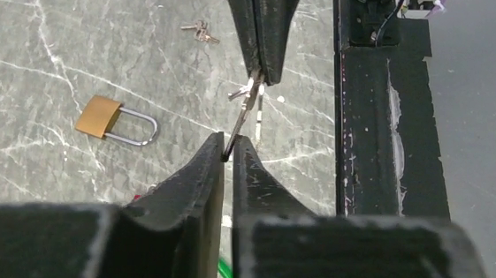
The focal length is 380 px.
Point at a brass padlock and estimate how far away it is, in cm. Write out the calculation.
Position in the image: (103, 109)
Edges: (82, 111), (155, 135)
Apparent span = sqrt((155 - 82)^2 + (135 - 111)^2) = 77 px
True span ≈ 11.1 cm
Distance = focal length * true span / apparent span = 380 * 11.1 / 77 = 54.8 cm
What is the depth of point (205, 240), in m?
0.079
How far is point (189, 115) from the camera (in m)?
0.531
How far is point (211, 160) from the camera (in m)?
0.112
